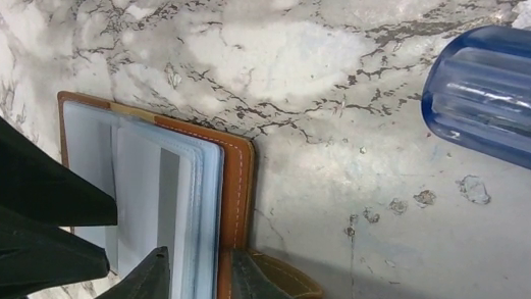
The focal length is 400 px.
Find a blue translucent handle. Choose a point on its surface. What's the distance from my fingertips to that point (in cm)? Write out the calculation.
Where the fingertips would meet: at (198, 257), depth: about 14.9 cm
Blue translucent handle: at (479, 99), depth: about 7.4 cm
Ahead = object depth - fingertip depth = 7.4 - 14.9 = -7.5 cm
Right of the fingertips: about 5.6 cm
Down from the fingertips: about -3.9 cm
Total distance = sqrt(ahead^2 + right^2 + down^2) = sqrt((-7.5)^2 + 5.6^2 + (-3.9)^2) = 10.1 cm
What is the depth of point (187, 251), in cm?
16.4
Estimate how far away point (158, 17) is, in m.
0.170
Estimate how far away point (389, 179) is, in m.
0.109
